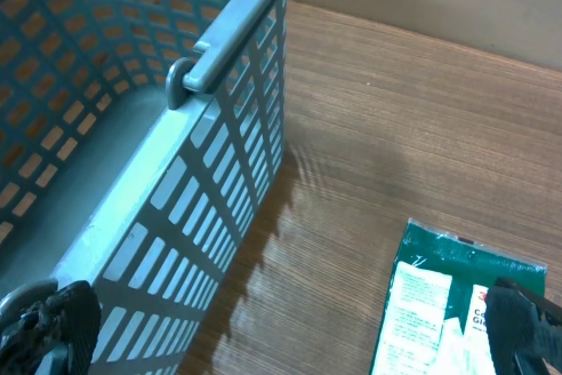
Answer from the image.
**Question:** Before grasping the green packet, should you move the gripper right? Yes or no?
**Answer:** Yes.

**Question:** In this image, how far are the gripper's fingertips from the basket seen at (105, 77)? No need to be exact.
**Answer:** About 0.44 m from the basket.

**Question:** How far forward must the end effector still travel before its fingertips draw even with the green packet? No need to be exact.
**Answer:** 0.21 m ahead.

